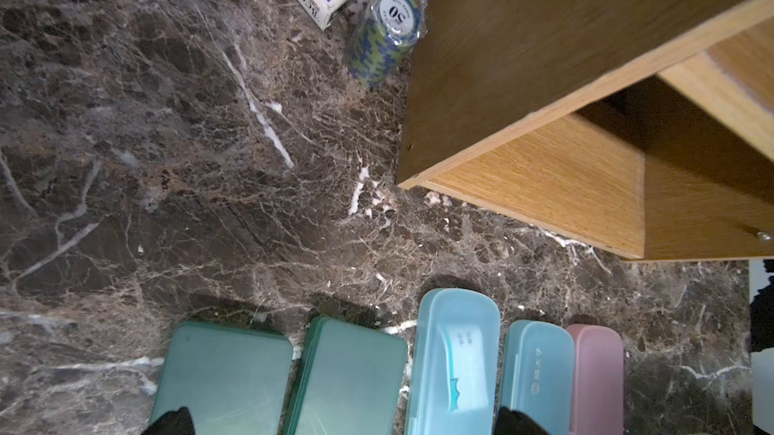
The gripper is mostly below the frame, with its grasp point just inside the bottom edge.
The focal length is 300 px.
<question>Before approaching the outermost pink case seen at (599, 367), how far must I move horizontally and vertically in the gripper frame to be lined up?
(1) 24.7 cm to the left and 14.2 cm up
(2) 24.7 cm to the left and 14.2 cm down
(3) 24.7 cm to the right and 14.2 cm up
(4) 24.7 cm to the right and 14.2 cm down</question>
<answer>4</answer>
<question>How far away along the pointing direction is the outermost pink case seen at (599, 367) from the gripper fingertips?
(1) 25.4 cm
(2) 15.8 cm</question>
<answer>2</answer>
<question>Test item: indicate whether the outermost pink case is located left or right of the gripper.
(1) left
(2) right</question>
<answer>2</answer>
